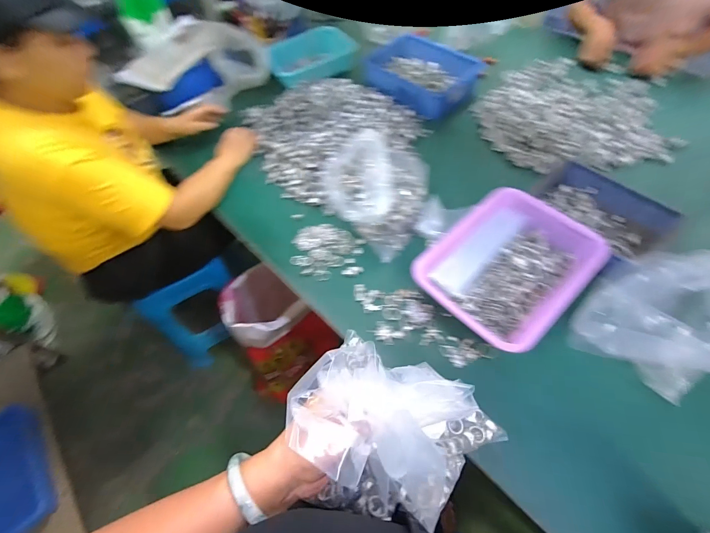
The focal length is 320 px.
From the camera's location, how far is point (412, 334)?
0.600 metres

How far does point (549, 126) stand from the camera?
768mm

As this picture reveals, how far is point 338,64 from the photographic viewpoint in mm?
1023

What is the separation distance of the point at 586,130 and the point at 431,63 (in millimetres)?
469

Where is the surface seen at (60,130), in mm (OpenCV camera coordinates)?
(-579, -267, 639)

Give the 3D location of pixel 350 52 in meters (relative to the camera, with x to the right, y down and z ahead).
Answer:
(-0.015, -0.674, 1.024)

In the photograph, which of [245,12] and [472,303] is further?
[245,12]

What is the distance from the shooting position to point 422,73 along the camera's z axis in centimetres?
97.0

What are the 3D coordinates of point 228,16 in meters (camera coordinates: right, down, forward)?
(-0.396, -0.783, 1.019)

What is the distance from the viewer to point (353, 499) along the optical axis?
35.1cm

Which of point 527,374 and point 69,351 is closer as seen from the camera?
point 527,374

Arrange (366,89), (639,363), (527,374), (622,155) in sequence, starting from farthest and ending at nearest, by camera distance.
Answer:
(366,89) > (622,155) > (527,374) > (639,363)

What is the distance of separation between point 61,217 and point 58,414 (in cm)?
99.0

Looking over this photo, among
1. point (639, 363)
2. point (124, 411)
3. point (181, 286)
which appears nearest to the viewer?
point (639, 363)

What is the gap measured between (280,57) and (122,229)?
2.264 feet

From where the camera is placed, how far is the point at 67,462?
1.168 meters

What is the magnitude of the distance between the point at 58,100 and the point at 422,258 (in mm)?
746

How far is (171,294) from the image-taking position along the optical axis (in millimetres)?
1077

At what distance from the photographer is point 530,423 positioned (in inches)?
24.28

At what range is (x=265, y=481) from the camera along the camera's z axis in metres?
0.262

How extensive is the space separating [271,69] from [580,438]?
1194mm

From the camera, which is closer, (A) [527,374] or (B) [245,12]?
(A) [527,374]

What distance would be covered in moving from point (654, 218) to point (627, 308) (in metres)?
0.233
